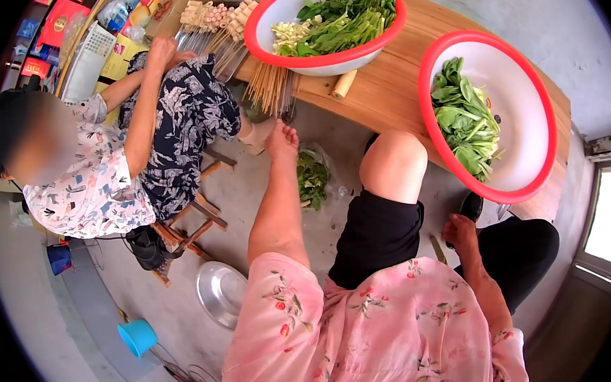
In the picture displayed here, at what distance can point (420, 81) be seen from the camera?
0.318m

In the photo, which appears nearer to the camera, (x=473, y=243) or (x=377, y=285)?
(x=377, y=285)

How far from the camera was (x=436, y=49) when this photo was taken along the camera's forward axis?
11.75 inches

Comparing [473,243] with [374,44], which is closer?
[374,44]

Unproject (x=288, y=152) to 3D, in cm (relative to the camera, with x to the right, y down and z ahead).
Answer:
(-3.4, -7.7, 43.2)

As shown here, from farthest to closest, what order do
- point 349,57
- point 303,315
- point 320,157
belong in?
1. point 320,157
2. point 349,57
3. point 303,315

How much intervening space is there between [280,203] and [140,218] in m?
0.491

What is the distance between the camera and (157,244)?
65.6cm

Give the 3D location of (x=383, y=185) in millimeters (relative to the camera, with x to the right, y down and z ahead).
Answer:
(116, -8, 308)

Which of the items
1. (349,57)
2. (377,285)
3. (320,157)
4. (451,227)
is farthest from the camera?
(320,157)

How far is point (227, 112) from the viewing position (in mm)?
541

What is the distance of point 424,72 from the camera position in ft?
1.026

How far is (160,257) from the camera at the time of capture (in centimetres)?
64.2

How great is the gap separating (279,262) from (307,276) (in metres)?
0.045

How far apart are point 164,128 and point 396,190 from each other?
1.715 feet

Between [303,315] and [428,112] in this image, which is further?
[428,112]

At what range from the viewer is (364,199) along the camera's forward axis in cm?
34.8

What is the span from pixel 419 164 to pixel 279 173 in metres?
0.246

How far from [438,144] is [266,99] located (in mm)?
425

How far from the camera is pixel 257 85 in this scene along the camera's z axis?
0.540 m

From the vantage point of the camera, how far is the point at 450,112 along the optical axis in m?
0.329

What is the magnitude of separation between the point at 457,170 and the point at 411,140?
0.108 metres

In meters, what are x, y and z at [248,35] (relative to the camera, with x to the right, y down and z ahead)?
(-0.135, -0.355, 0.395)
